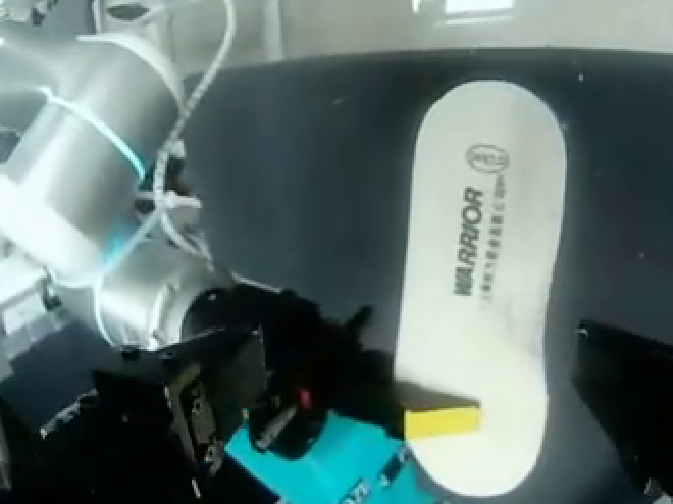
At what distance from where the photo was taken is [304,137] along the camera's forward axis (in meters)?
0.451

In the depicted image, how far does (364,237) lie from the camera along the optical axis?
454 mm

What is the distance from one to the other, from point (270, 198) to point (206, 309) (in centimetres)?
28.7

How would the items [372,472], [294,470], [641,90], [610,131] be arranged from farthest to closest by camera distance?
[294,470] > [372,472] > [610,131] > [641,90]

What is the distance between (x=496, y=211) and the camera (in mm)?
168

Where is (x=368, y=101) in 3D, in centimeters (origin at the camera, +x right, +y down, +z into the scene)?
(2.6, -13.5, 37.0)

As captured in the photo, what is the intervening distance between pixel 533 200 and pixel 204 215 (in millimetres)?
635

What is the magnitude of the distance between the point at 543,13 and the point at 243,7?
3.744 feet

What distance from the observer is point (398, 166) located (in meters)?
0.380

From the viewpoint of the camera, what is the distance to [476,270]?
18.4cm

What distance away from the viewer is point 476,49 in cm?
28.8

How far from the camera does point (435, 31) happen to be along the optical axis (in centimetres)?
100.8

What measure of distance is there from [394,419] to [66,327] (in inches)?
68.12

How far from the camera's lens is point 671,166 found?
8.53 inches

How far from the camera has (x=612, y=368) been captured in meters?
0.077

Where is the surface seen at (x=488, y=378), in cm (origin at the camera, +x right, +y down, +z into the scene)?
(7.3, 6.6, 20.1)

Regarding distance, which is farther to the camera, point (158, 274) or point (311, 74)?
point (311, 74)

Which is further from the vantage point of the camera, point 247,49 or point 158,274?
point 247,49

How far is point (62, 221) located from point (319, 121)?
275mm

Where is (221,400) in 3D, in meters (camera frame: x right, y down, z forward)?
(-0.026, 0.033, 0.089)

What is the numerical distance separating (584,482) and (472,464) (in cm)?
31.1

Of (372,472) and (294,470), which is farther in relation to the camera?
(294,470)

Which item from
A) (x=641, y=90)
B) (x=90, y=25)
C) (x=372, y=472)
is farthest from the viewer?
(x=90, y=25)
